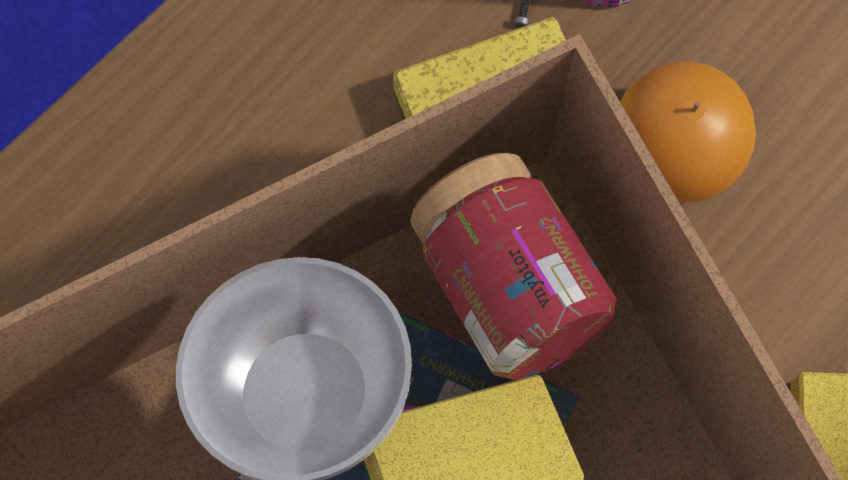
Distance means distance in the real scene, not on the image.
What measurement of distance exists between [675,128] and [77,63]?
120.3 cm

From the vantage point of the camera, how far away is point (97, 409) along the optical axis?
0.916 m

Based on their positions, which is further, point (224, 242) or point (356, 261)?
point (356, 261)

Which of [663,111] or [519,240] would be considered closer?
[519,240]

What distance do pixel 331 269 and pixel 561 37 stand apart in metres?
0.237

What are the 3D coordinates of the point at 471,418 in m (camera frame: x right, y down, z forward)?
(0.023, 0.087, 0.802)

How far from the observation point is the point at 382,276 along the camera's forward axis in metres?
0.938

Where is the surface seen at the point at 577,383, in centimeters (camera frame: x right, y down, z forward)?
(8.6, 8.1, 92.2)

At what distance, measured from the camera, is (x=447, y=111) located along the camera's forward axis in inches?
31.09

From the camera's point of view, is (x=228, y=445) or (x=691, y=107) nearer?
(x=228, y=445)

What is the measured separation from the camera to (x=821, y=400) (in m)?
0.891

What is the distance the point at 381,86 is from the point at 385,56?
0.019 m

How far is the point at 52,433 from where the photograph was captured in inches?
35.92

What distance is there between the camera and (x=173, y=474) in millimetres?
907

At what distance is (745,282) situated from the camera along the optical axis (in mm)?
941

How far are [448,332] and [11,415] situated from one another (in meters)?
0.245

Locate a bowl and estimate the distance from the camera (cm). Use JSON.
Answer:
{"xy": [294, 370], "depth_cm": 81.4}

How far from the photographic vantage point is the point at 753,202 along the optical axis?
954 mm
